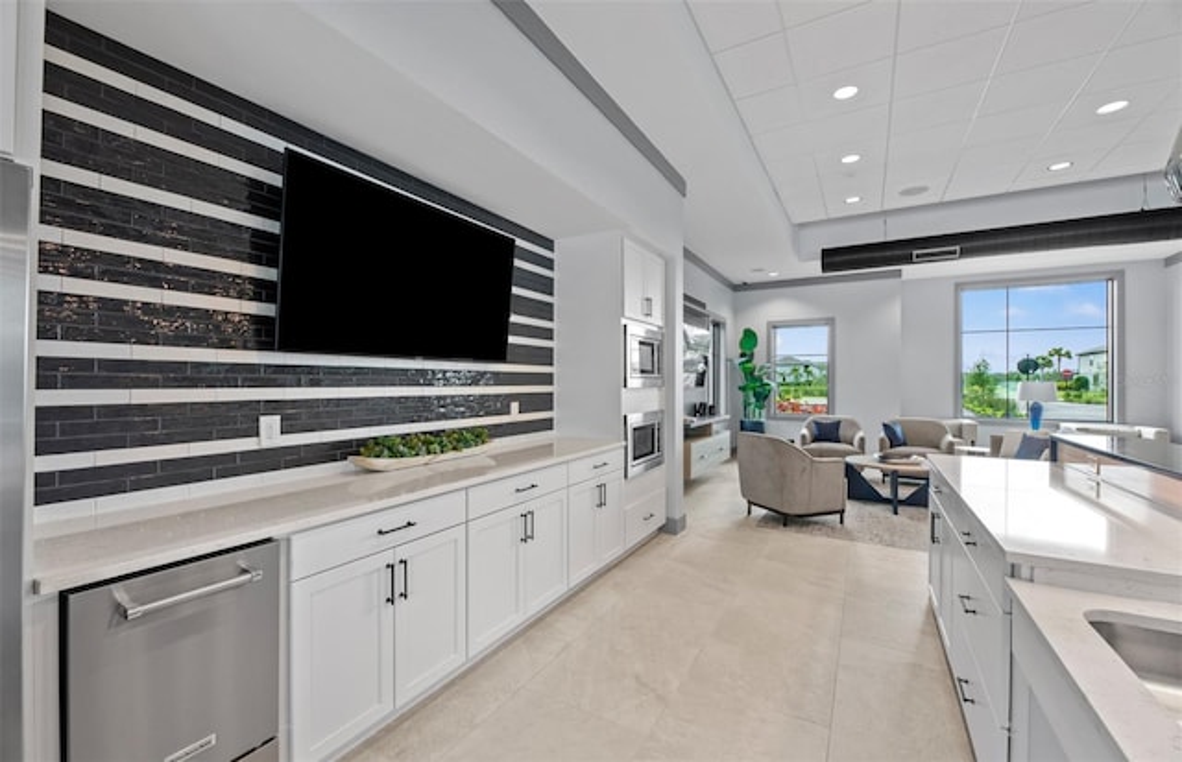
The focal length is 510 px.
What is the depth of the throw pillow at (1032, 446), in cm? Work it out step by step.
Edges: (1017, 447), (1049, 446)
Physical size ≈ 27.5 cm
Size in pixels = √((1049 - 1017)² + (447 - 446)²) = 32 px
Depth = focal length × physical size / size in pixels = 510 × 27.5 / 32 = 438.3 cm
